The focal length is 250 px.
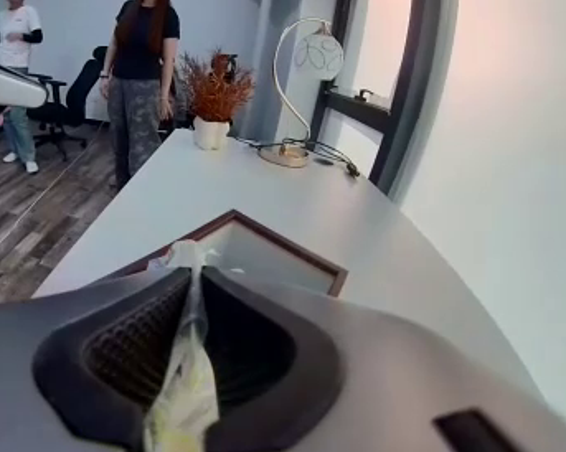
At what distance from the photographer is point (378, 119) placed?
44.77 inches

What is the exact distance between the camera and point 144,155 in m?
1.29

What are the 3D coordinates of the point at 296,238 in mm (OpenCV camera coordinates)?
(21, 20, 426)

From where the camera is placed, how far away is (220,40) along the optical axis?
2.14 meters

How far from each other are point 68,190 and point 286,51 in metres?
2.03

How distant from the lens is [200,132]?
24.47 inches

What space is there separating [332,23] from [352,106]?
2.341ft

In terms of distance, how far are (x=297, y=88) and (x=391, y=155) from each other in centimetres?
99.6

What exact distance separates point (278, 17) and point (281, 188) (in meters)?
2.31

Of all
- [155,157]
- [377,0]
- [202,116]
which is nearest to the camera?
[155,157]

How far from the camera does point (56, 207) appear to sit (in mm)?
1229

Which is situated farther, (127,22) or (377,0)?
(377,0)

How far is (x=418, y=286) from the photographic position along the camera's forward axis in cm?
40.3

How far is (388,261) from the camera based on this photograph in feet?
1.44

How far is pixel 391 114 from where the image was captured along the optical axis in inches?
39.56

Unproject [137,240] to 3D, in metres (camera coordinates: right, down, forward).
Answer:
(-0.193, 0.028, 0.310)

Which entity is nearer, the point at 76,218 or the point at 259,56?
the point at 76,218

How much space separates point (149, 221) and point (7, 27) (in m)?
2.19

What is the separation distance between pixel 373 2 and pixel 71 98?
2.62m

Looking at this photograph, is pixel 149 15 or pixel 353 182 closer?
pixel 353 182

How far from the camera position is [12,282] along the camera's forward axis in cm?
76.9

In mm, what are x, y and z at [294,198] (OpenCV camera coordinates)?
(25, -56, 540)

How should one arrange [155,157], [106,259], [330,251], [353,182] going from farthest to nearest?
[353,182] → [155,157] → [330,251] → [106,259]
